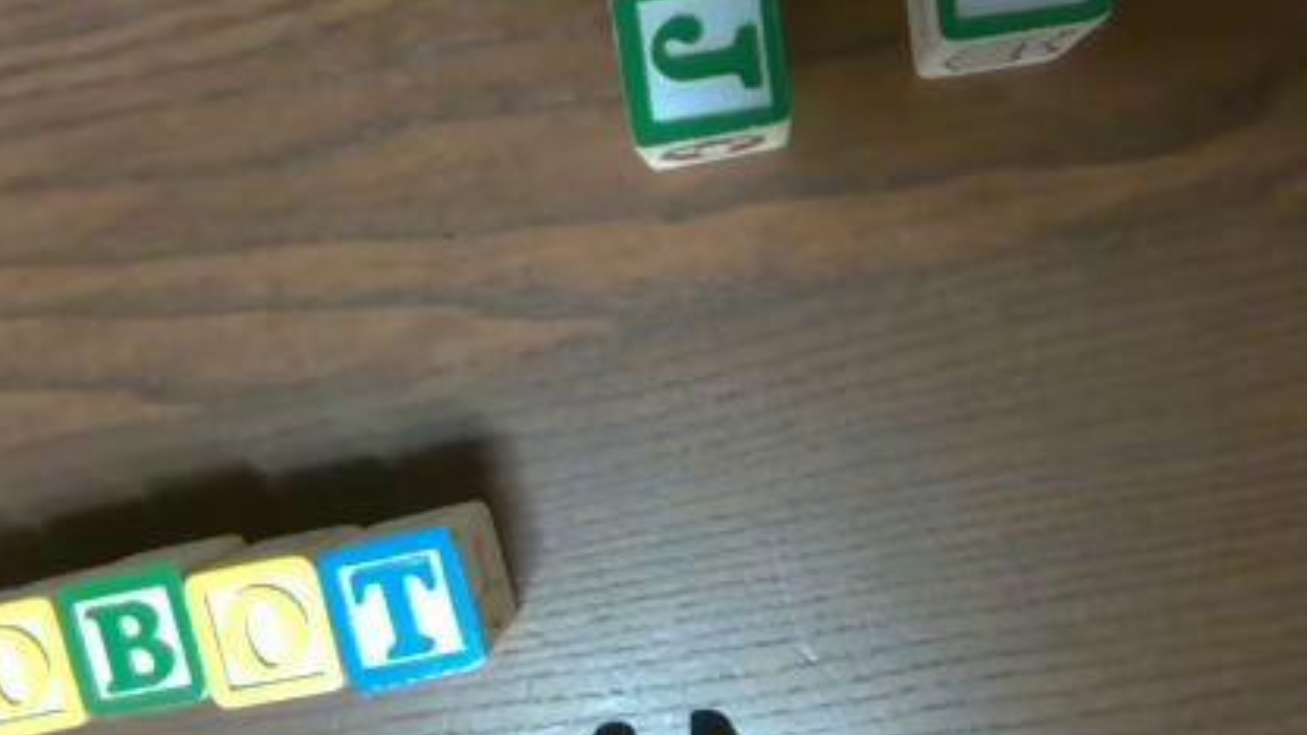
### Turn the image upside down: which of the block at (695, 20) or the wooden cube at (416, 582) would now appear higher? Answer in JSON.
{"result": "the wooden cube"}

### A person stands opposite the camera, facing it. Is 'reach left from the wooden cube at (416, 582)' the right advice for getting the block at (695, 20)? Answer in JSON.
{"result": "yes"}

### After trading the spots of the wooden cube at (416, 582) and the block at (695, 20), which way would the block at (695, 20) have moved in the picture, right or left? Answer in JSON.
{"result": "left"}

